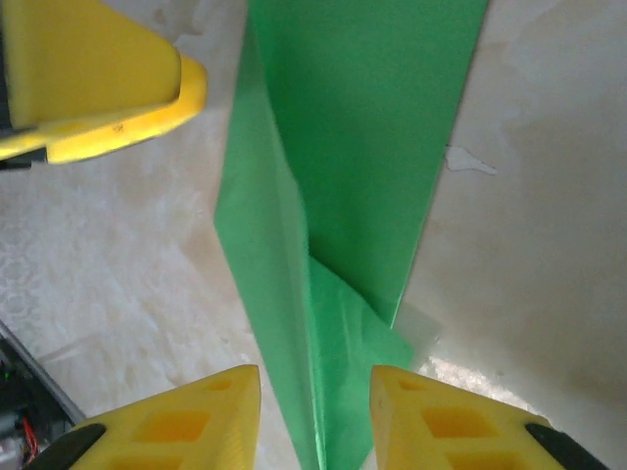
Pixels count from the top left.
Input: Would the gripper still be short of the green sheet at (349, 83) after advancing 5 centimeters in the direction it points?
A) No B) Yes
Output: B) Yes
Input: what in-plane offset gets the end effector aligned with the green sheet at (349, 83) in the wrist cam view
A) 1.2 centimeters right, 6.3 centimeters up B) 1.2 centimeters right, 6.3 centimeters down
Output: A) 1.2 centimeters right, 6.3 centimeters up
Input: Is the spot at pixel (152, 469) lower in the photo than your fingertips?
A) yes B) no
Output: A) yes
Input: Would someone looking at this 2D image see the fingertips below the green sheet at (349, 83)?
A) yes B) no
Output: A) yes
